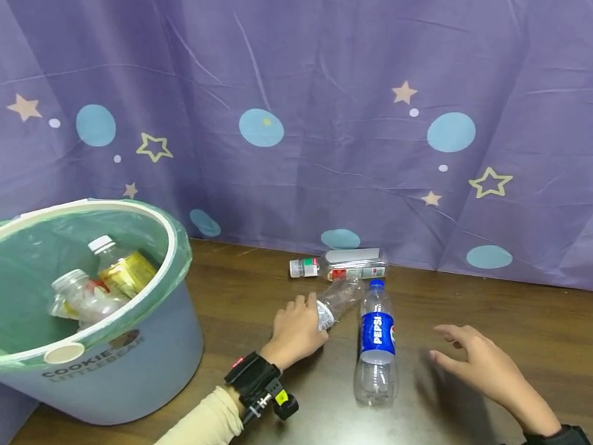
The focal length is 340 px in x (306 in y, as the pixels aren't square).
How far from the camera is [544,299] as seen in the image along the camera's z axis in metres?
0.675

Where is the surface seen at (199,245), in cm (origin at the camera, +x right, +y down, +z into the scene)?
(-22.6, 6.0, 82.2)

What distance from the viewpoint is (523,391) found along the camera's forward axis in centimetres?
37.8

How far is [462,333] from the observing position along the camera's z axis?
0.473m

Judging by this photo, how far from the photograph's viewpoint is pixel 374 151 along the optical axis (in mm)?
561

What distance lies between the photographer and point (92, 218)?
519mm

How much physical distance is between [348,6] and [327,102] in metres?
0.132

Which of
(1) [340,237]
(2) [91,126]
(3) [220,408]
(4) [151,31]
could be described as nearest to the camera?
(3) [220,408]

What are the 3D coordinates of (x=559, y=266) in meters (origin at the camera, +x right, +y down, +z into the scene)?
(0.529, 0.100, 0.645)

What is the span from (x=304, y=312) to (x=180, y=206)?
16.04 inches

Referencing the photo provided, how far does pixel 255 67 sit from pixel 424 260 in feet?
1.782

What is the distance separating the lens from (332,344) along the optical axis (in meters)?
0.618

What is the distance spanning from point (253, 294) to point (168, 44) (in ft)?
1.640

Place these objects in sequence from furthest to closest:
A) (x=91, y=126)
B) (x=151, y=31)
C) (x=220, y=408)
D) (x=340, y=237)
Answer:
(x=340, y=237)
(x=91, y=126)
(x=151, y=31)
(x=220, y=408)

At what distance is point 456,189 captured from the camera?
58.1 cm

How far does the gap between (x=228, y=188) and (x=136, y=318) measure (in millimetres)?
361

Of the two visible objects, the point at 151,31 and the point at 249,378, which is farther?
the point at 151,31

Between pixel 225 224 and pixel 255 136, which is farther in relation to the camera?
pixel 225 224

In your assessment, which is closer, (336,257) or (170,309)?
(170,309)

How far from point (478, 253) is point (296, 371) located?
42.9 cm

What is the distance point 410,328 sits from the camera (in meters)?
0.625

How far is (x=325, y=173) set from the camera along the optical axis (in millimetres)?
597

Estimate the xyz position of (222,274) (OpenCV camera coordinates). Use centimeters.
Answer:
(-15.7, 12.4, 74.5)
